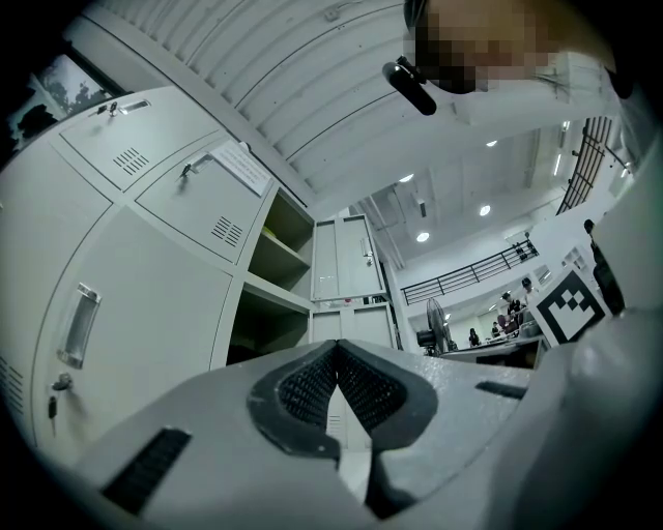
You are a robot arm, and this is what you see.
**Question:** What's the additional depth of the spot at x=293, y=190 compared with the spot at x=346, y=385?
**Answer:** Roughly 1.43 m farther from the camera.

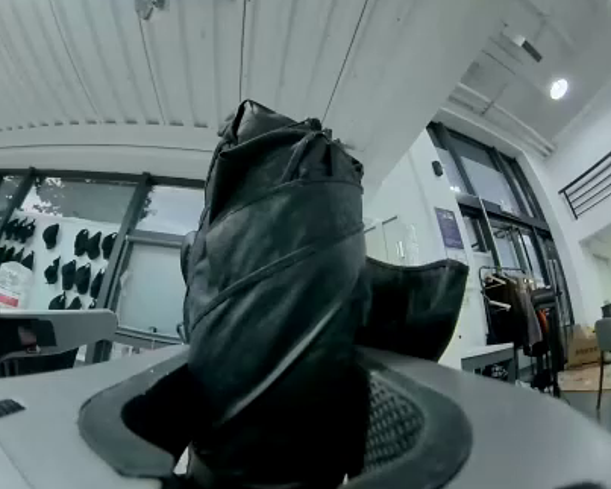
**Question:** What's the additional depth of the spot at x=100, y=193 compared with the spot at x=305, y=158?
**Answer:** Roughly 1.68 m farther from the camera.

